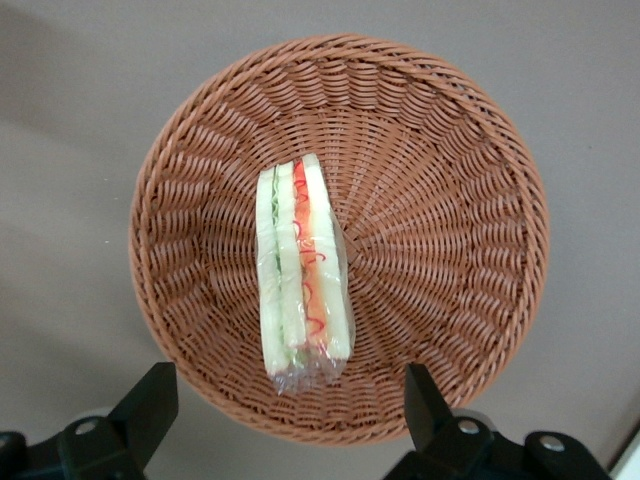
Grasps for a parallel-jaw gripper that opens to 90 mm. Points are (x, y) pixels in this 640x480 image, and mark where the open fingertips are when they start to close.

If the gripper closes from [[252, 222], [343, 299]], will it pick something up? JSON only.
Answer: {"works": false, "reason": "finger_hits_object"}

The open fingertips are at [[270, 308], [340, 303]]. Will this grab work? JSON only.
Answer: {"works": false, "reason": "too_narrow"}

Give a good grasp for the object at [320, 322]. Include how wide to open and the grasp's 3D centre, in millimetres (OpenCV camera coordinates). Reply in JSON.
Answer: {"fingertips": [[242, 276], [356, 246]], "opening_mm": 73, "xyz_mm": [-15, 10, 238]}

